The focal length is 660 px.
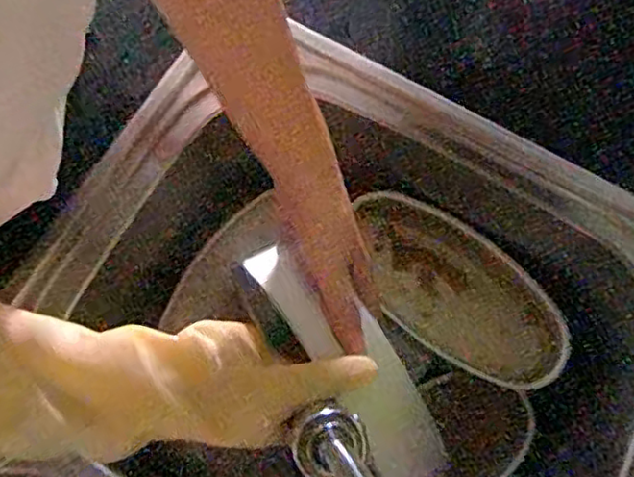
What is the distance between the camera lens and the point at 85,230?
479 millimetres

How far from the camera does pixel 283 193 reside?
0.456 metres

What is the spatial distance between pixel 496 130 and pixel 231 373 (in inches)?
10.79

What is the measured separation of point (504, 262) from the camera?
581 millimetres

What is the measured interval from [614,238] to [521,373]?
14.6cm

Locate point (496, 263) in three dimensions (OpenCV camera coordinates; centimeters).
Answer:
(16.0, 2.3, 58.8)

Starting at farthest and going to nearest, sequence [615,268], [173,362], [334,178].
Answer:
[615,268] → [334,178] → [173,362]

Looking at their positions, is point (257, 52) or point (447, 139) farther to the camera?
point (447, 139)

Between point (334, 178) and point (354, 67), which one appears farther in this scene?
point (354, 67)

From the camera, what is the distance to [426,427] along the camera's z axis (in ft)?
1.475

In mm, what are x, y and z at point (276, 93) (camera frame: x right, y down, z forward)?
(-27, -95, 435)

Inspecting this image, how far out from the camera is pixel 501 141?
0.511 metres

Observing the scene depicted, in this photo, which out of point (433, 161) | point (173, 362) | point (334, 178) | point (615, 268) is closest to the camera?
point (173, 362)

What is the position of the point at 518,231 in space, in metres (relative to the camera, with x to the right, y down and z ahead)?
(0.169, -0.006, 0.552)

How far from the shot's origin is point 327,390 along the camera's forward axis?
0.422 metres

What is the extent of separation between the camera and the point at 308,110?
1.435ft

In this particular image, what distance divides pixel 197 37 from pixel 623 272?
35.2cm

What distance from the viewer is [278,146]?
446 millimetres

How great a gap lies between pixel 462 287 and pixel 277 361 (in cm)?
23.6

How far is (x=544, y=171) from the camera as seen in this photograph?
0.508 meters

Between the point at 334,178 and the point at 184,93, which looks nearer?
the point at 334,178

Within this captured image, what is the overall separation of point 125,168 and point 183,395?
7.55 inches

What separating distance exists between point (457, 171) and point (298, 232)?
16.8 cm
